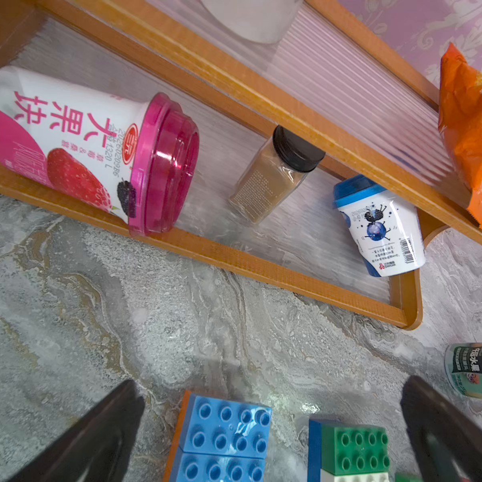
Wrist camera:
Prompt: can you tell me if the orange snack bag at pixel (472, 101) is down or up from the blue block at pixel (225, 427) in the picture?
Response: up

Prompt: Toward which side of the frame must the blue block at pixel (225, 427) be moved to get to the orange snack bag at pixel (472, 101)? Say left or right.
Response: right

